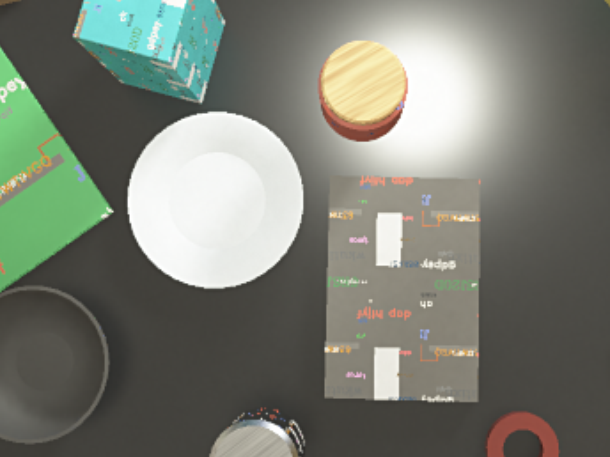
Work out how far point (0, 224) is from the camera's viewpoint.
112.8cm

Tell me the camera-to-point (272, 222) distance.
112.2cm

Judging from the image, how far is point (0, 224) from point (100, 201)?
8.4cm

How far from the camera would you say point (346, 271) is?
111.0cm

